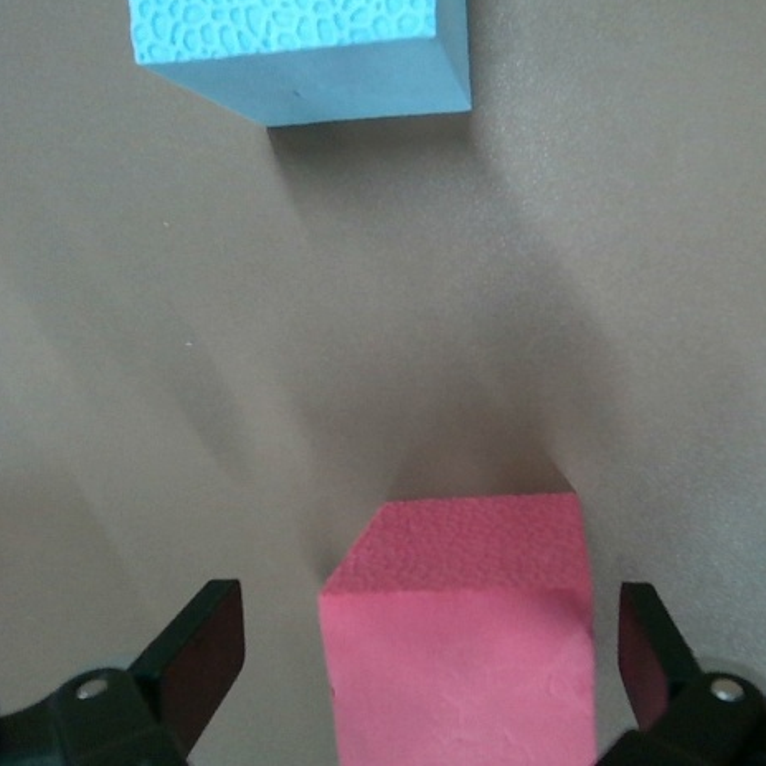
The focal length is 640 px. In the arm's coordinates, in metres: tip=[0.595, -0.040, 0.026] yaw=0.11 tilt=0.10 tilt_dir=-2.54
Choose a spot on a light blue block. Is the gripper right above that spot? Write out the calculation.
Light blue block: pixel (288, 48)
Where the gripper would land: (430, 618)
Offset right in the picture ~ -0.019 m
Offset up in the picture ~ 0.129 m
Picture right, in the arm's axes = (cos(yaw), sin(yaw)) = (cos(0.11), sin(0.11)) = (0.994, 0.110)
Picture up, in the arm's axes = (-sin(yaw), cos(yaw)) = (-0.110, 0.994)
Move = offset right * picture right + offset up * picture up = -0.019 * (0.994, 0.110) + 0.129 * (-0.110, 0.994) = (-0.033, 0.126) m
New position = tip + move = (0.595, -0.040) + (-0.033, 0.126) = (0.562, 0.086) m
Length of the move = sqrt((-0.033)**2 + 0.126**2) = 0.130 m
Lined up (within 0.02 m)? 0.130 >= 0.02, so no
